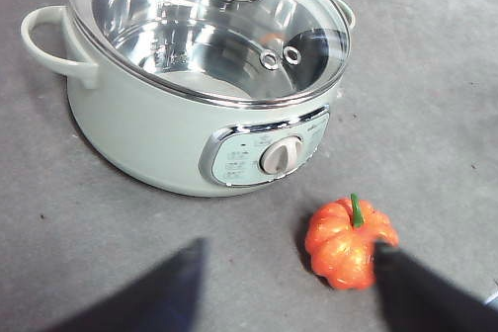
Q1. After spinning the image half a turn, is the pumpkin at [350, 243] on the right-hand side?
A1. no

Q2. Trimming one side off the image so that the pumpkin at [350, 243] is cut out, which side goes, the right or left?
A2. right

